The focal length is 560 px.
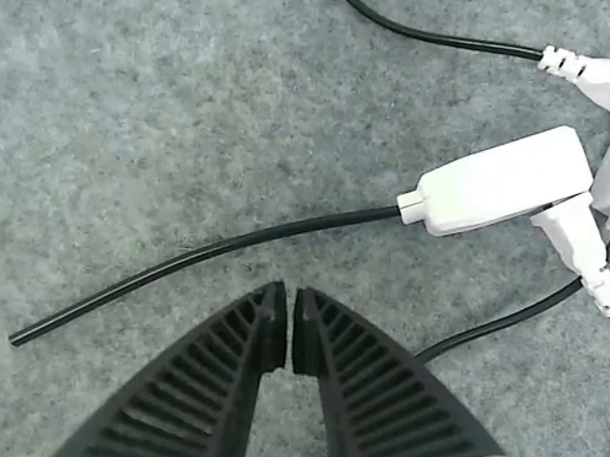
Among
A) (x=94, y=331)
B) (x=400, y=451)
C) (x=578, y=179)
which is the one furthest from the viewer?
(x=94, y=331)

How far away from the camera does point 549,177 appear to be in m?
0.15

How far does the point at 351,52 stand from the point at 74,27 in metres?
0.10

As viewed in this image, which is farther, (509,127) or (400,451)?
(509,127)

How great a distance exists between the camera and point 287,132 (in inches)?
7.32

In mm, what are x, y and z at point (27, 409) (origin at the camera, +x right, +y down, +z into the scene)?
(-82, 54, 171)

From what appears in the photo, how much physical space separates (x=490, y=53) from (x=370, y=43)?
42mm

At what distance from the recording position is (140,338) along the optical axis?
17.4 centimetres

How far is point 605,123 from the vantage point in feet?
0.62

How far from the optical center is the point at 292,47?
191 millimetres

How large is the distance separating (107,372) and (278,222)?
69 millimetres

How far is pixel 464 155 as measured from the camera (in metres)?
0.19

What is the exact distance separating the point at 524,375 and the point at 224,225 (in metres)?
0.11

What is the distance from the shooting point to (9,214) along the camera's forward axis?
0.18 m

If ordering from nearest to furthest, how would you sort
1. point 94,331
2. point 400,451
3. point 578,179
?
point 400,451
point 578,179
point 94,331

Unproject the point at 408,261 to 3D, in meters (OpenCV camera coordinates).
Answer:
(0.034, 0.011, 0.180)

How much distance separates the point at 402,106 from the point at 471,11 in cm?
4.5

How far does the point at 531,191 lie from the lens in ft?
0.50

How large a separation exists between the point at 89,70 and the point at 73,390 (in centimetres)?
10.3

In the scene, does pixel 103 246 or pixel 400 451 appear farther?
pixel 103 246

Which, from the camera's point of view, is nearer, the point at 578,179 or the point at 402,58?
the point at 578,179

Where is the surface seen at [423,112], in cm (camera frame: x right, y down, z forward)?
(4.1, -4.0, 18.9)

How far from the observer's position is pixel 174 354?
0.10 meters
